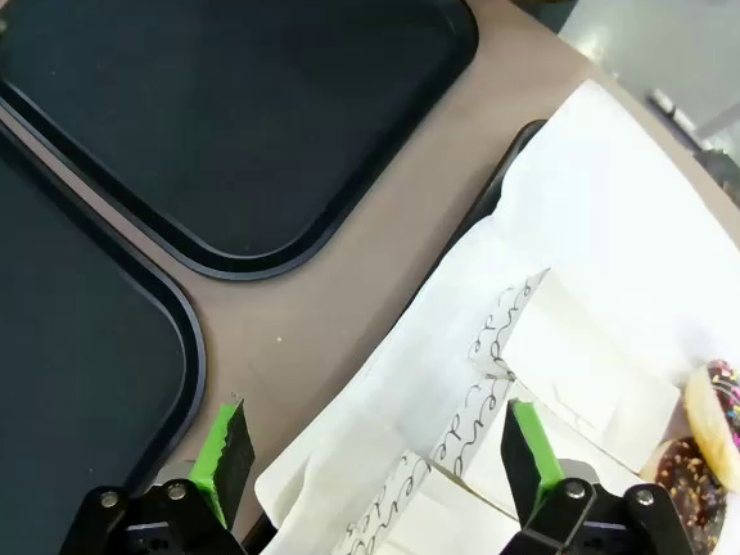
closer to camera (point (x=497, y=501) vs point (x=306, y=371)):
Point (x=497, y=501).
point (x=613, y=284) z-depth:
24.3 cm.
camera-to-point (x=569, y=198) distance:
24.6 cm.
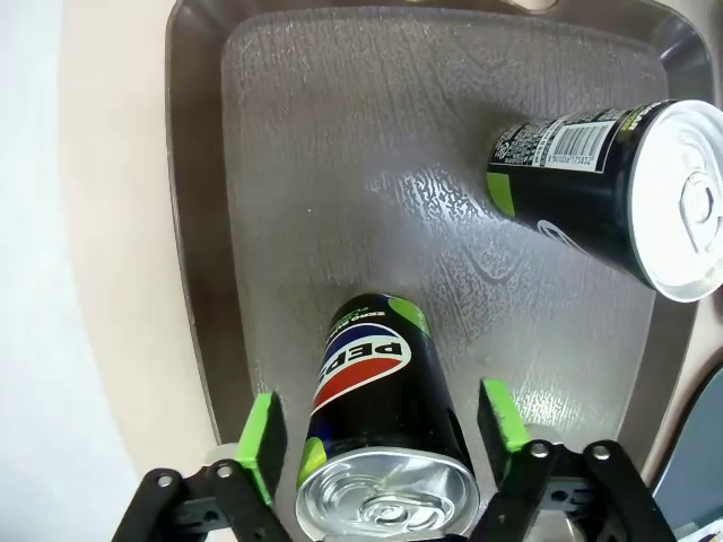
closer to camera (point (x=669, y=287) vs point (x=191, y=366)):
Point (x=669, y=287).
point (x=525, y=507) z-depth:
7.3 cm.
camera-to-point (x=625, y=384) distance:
22.8 cm.
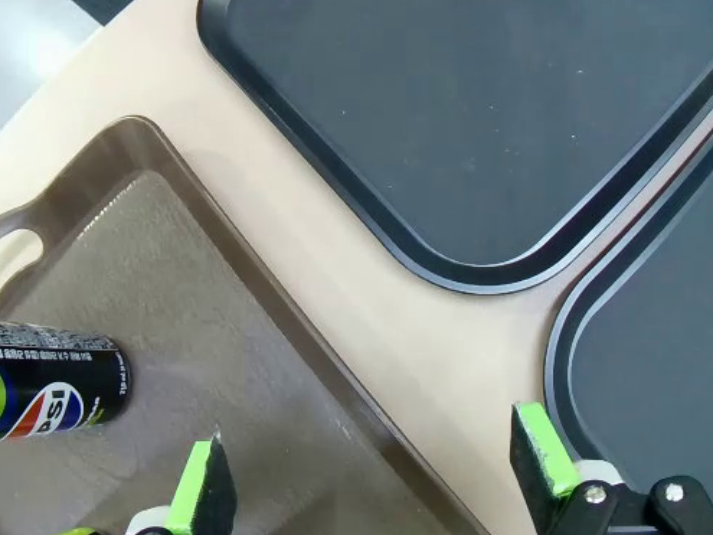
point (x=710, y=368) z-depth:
21.7 cm.
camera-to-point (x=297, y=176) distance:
25.9 cm.
